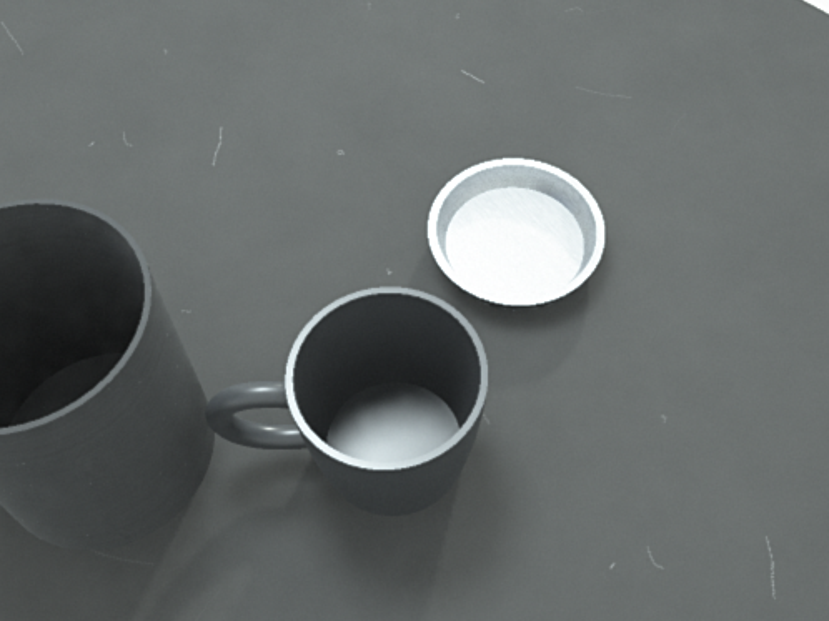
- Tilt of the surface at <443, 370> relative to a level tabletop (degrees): 83 degrees
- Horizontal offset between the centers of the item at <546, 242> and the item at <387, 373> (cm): 11.3 centimetres
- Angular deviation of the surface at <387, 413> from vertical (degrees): 90 degrees
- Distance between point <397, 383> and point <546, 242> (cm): 10.0 centimetres
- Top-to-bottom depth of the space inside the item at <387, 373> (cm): 6.4 centimetres
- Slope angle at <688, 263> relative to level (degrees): 0 degrees
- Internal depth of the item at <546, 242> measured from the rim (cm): 1.2 centimetres
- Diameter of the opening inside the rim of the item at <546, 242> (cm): 7.4 centimetres
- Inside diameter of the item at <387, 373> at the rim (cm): 6.8 centimetres
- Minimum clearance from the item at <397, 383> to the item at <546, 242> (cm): 4.0 centimetres
